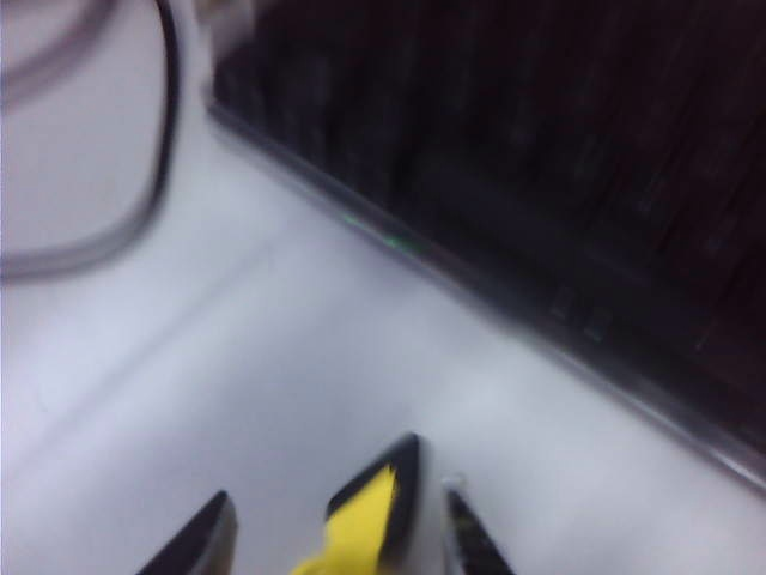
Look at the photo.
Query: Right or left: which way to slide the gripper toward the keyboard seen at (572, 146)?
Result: right
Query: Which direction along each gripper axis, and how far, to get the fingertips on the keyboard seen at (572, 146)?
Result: 5.3cm to the right, 4.0cm up and 7.5cm forward
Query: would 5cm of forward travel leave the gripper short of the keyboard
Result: yes
